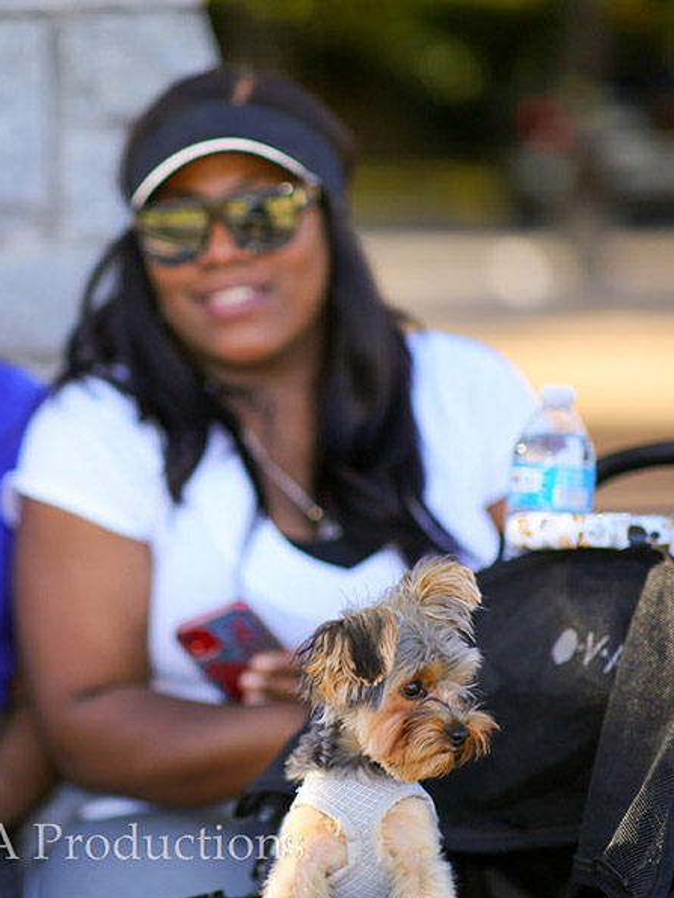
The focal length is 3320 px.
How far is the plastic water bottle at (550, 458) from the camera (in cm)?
473.4
